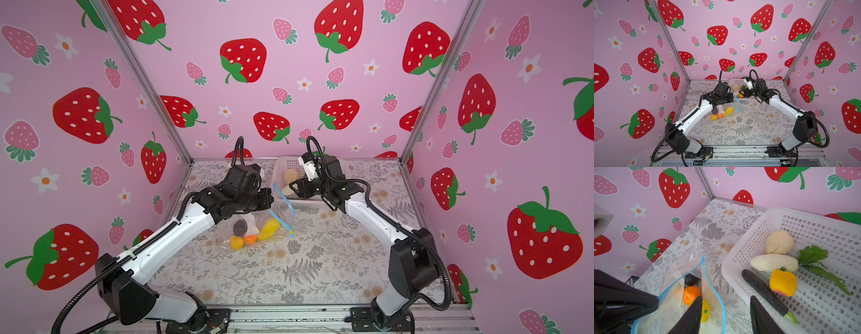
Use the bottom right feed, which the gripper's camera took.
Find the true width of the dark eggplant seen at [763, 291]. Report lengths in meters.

0.027 m

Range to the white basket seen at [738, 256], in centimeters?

28.8 cm

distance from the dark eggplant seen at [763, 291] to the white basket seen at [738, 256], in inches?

4.5 in

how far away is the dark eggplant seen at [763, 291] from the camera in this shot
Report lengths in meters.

0.260 m

